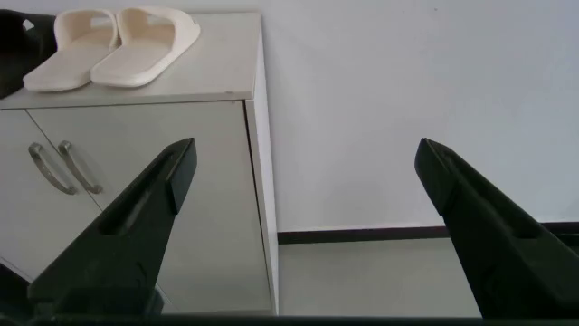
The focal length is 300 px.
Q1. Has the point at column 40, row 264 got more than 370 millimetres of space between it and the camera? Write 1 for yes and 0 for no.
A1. 1

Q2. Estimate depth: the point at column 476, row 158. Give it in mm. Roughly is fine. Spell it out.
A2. eight hundred thirty-six millimetres

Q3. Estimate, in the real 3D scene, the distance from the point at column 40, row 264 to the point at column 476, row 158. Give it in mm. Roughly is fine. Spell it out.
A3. one thousand one hundred forty-one millimetres

